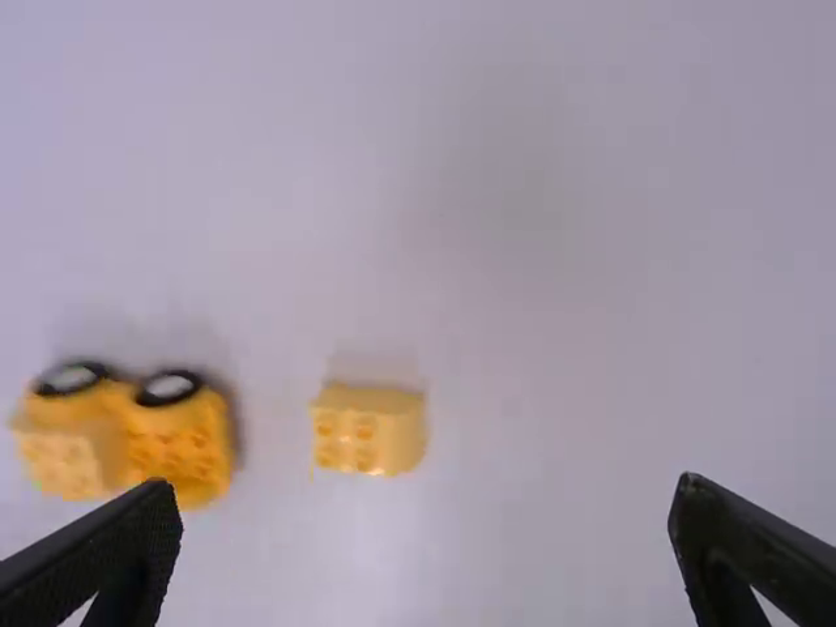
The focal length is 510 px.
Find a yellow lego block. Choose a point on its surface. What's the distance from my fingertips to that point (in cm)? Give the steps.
Where the fingertips would meet: pixel (423, 507), depth ≈ 9.5 cm
Yellow lego block: pixel (370, 430), depth ≈ 21.2 cm
Ahead = object depth - fingertip depth = 21.2 - 9.5 = 11.7 cm
Right of the fingertips ≈ -2.1 cm
Down from the fingertips ≈ 1.1 cm
Total distance = sqrt(ahead^2 + right^2 + down^2) = sqrt(11.7^2 + (-2.1)^2 + 1.1^2) = 11.9 cm
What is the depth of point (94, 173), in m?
0.20
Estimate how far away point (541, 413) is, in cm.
22.2
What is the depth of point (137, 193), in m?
0.21
